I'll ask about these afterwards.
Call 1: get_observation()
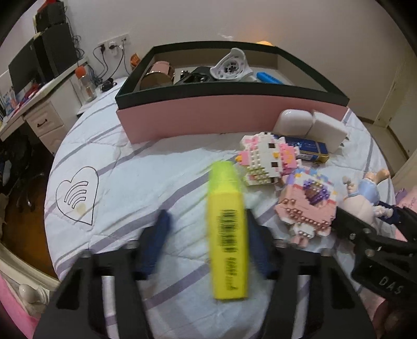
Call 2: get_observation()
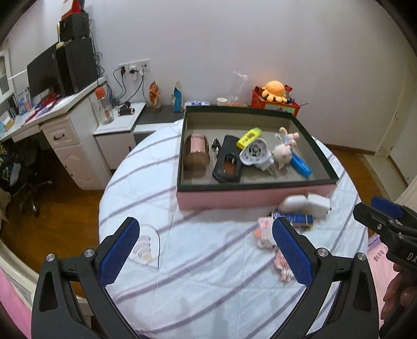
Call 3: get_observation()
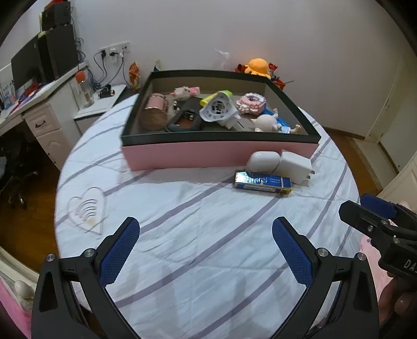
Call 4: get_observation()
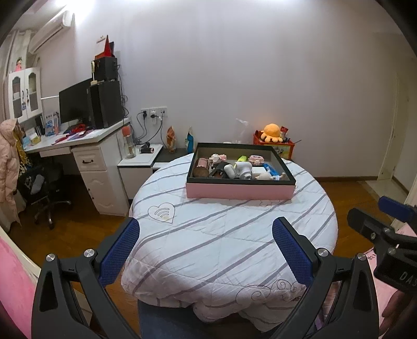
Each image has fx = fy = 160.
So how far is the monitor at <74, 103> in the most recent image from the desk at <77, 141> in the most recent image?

643 mm.

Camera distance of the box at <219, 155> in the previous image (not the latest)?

204 mm.

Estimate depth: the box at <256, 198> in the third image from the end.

230 mm.

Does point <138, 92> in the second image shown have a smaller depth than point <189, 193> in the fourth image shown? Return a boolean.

False

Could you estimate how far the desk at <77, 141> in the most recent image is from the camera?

854 mm.

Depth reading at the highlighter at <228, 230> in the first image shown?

98 mm.

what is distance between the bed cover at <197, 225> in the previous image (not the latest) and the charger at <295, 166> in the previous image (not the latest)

146 mm.

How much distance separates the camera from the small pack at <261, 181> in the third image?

197 mm.

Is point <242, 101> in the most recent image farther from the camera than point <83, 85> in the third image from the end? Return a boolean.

True

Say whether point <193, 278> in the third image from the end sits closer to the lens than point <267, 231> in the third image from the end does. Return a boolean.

True

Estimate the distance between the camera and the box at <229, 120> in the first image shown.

156 mm.

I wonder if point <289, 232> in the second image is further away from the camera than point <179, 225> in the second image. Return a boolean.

False

